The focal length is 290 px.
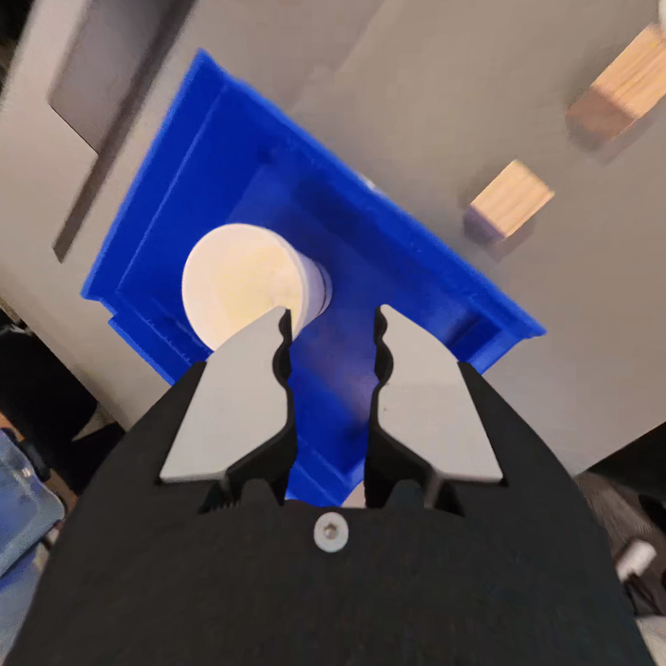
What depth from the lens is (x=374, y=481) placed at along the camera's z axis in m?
0.29

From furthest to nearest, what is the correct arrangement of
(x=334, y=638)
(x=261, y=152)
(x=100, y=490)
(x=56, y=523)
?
(x=56, y=523)
(x=261, y=152)
(x=100, y=490)
(x=334, y=638)

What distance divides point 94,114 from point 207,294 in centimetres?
33.0

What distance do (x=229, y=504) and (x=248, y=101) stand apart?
9.66 inches

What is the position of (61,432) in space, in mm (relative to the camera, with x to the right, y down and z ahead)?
(-388, 142, 420)

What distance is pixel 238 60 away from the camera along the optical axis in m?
0.28

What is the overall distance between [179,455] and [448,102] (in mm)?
314

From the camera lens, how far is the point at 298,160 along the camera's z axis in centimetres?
28.3

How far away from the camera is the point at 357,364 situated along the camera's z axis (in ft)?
0.99

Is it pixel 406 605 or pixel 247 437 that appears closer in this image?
pixel 406 605

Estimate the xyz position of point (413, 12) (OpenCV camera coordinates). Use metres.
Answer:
(0.068, -0.267, 0.239)

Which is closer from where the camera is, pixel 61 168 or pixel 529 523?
pixel 529 523

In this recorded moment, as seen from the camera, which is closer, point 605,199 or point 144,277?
point 605,199

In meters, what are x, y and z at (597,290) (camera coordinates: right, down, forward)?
(0.219, -0.035, 0.238)

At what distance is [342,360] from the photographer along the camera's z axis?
0.31 metres

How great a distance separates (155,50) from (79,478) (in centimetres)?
52.0

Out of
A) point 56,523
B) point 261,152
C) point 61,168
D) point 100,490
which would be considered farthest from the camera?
point 61,168

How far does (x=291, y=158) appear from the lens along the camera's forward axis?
11.16 inches

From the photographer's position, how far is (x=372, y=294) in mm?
286

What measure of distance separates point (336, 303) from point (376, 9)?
10.01 inches

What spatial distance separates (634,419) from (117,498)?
1.175ft

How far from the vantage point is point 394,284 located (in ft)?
0.92

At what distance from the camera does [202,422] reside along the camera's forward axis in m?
0.07
